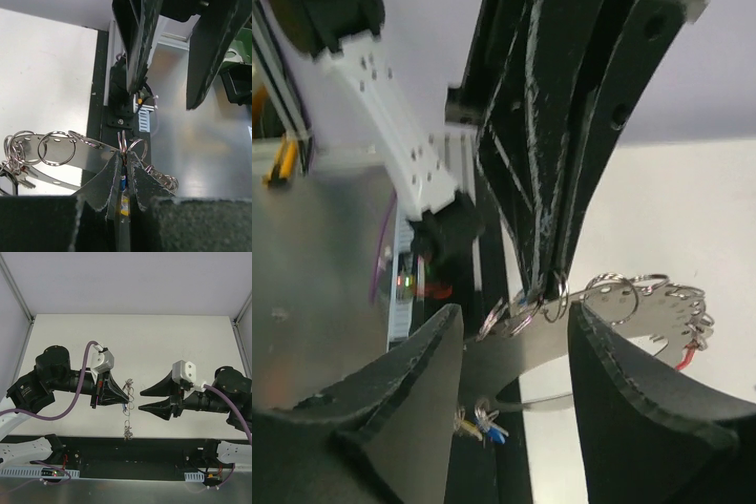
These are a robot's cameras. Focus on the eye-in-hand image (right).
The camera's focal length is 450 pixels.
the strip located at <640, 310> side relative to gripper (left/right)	right
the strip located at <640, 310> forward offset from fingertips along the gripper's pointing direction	0.030 m
